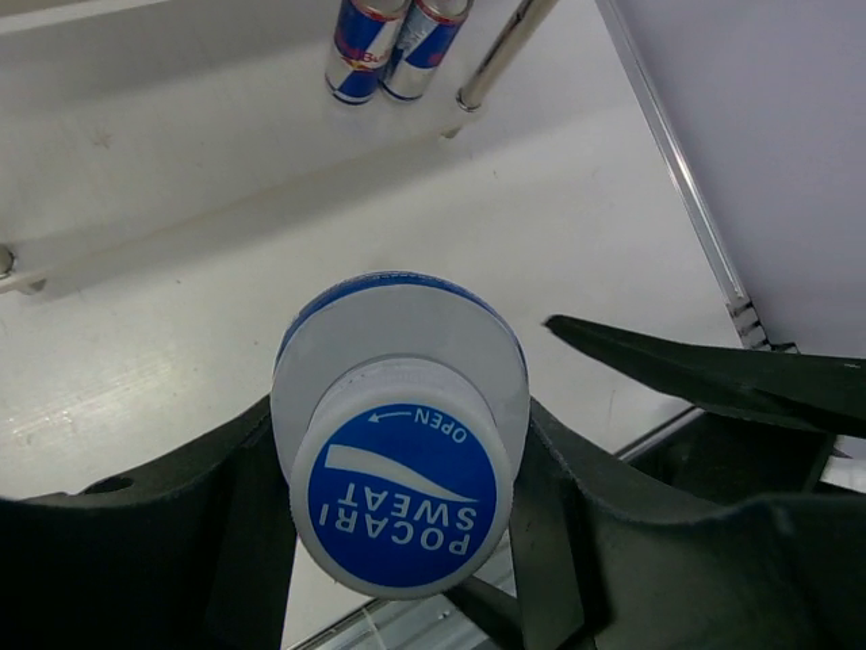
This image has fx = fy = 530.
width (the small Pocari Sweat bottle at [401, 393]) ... 5.0 centimetres
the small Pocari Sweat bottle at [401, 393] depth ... 7.8 centimetres
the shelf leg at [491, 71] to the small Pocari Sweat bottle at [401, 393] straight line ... 51.5 centimetres
